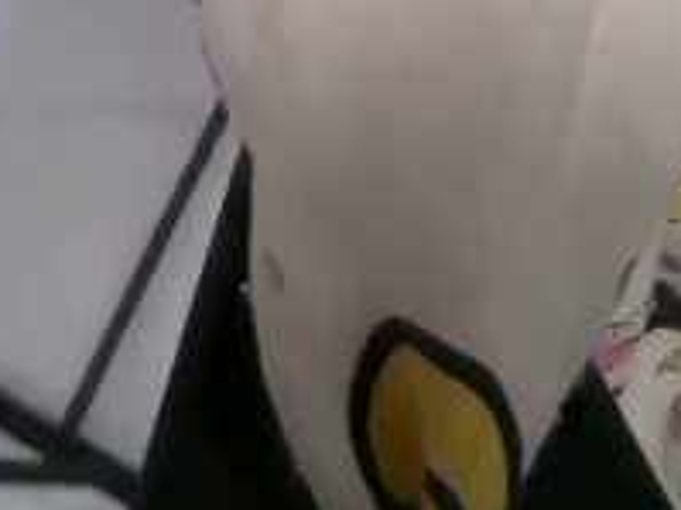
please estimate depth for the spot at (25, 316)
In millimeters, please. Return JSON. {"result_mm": 1292}
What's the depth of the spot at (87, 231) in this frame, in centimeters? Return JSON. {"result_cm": 129.9}
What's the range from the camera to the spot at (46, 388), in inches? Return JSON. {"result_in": 50.0}
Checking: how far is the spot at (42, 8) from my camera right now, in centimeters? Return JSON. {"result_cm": 135.8}
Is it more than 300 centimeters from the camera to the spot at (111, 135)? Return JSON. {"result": false}
